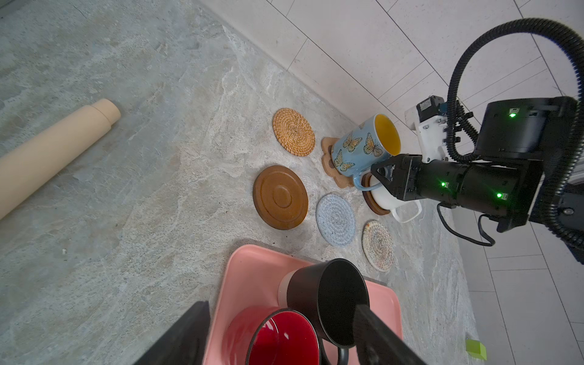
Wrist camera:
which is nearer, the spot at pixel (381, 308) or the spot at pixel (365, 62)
The spot at pixel (381, 308)

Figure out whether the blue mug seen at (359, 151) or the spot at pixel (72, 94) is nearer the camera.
The spot at pixel (72, 94)

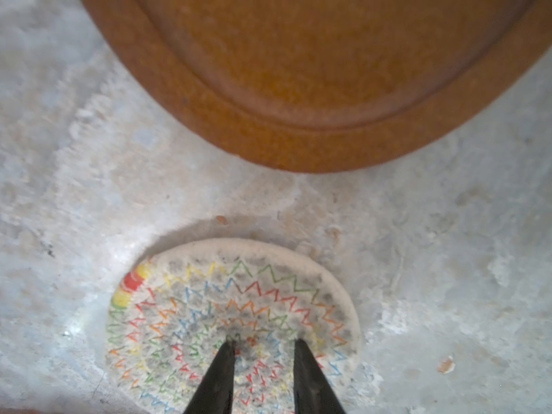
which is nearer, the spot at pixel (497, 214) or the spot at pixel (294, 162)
The spot at pixel (294, 162)

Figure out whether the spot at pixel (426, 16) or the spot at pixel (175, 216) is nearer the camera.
The spot at pixel (426, 16)

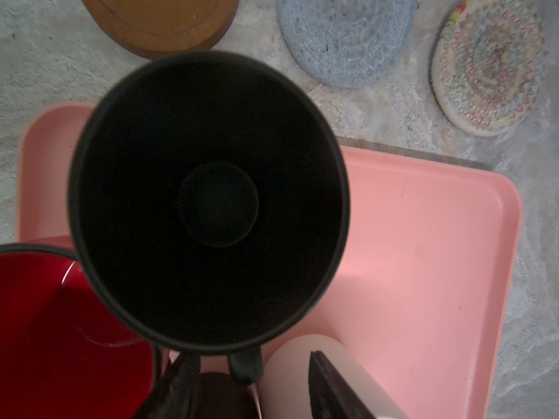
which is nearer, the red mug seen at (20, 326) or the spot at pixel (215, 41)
The red mug seen at (20, 326)

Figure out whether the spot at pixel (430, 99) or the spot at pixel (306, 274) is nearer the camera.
The spot at pixel (306, 274)

